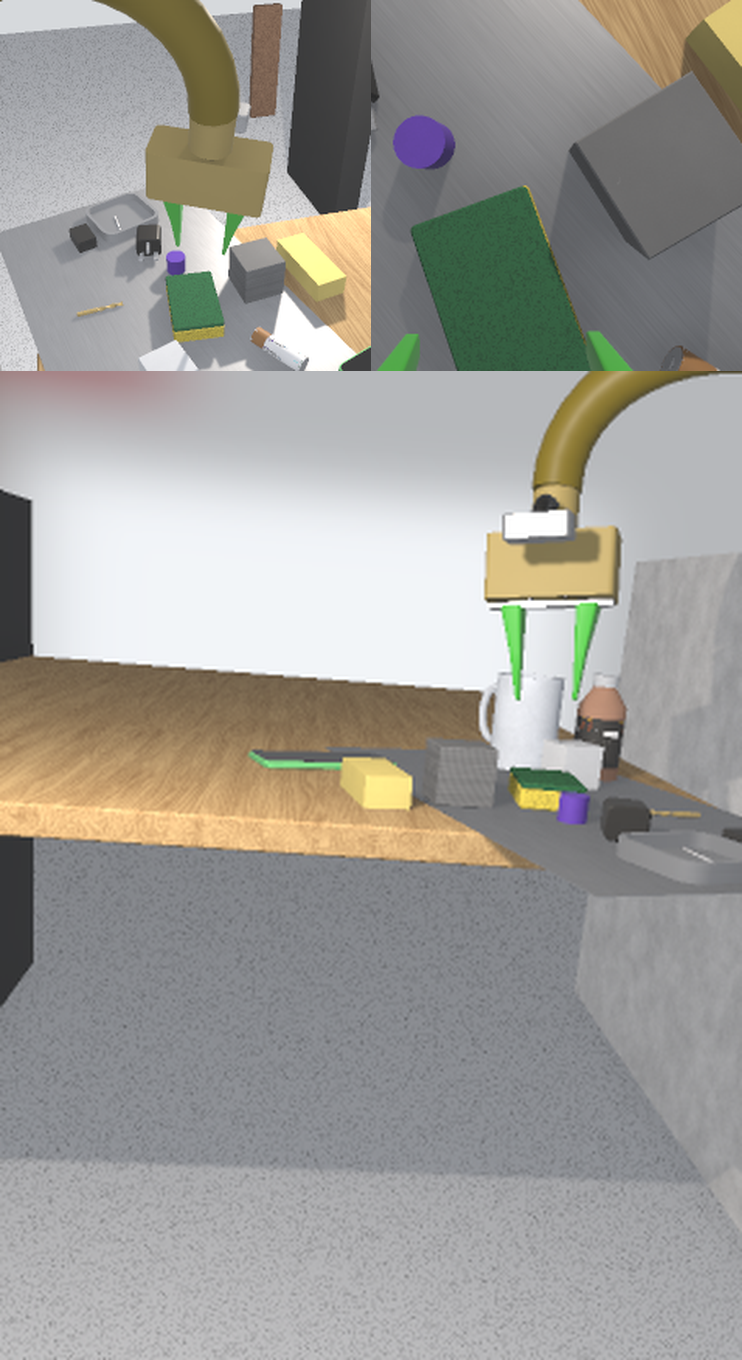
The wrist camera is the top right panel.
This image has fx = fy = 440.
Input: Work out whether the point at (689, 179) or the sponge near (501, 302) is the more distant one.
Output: The sponge near (501, 302)
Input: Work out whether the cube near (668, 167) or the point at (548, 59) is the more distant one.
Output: The point at (548, 59)
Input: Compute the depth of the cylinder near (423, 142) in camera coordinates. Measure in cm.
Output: 22.1 cm
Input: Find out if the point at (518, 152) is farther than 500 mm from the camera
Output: No
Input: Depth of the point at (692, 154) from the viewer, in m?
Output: 0.192 m
